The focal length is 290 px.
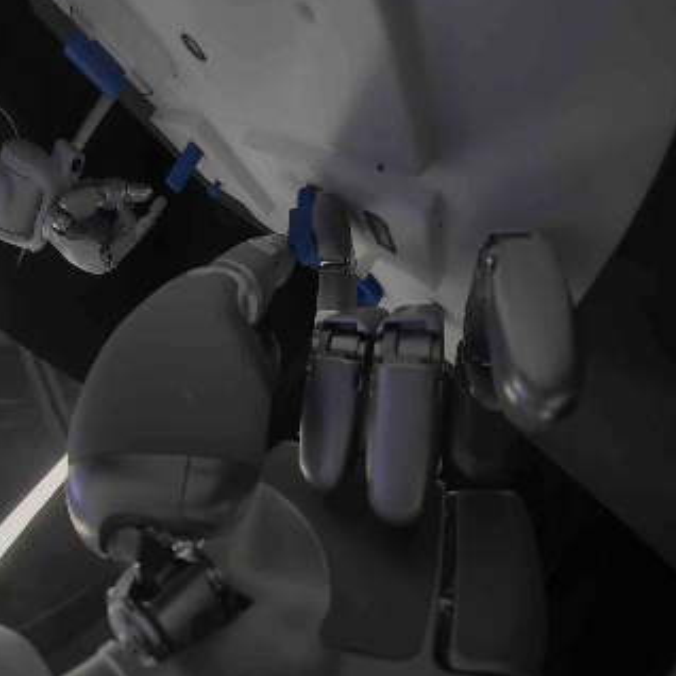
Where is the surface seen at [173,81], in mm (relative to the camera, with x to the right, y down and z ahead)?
(-111, -140, 140)

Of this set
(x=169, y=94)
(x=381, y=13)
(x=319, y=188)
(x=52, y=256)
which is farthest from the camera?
(x=52, y=256)

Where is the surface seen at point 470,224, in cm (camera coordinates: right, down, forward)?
(4.5, -2.8, 8.6)

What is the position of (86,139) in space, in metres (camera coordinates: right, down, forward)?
(-0.897, -0.546, 0.649)

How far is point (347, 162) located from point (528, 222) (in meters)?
0.067

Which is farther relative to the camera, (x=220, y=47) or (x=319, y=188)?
(x=319, y=188)

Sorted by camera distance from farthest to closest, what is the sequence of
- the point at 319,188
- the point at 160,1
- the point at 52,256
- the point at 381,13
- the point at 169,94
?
1. the point at 52,256
2. the point at 169,94
3. the point at 319,188
4. the point at 160,1
5. the point at 381,13

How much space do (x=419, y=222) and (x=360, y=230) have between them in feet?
0.162

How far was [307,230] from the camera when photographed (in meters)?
0.127

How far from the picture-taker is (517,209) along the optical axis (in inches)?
2.58

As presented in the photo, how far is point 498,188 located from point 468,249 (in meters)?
0.036

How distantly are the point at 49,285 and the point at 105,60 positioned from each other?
115.5 centimetres

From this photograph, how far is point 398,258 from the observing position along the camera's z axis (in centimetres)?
12.8

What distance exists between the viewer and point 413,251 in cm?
11.1

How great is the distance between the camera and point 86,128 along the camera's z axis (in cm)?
64.9

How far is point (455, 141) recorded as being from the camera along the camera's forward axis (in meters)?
0.062

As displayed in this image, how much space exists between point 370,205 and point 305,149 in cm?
3.8

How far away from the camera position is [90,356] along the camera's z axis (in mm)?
961

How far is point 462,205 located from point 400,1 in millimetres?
54

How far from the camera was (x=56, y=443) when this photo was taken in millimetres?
1337

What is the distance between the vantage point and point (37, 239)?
0.781ft

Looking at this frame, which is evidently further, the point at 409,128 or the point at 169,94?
the point at 169,94

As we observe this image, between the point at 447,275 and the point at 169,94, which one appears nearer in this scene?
the point at 447,275
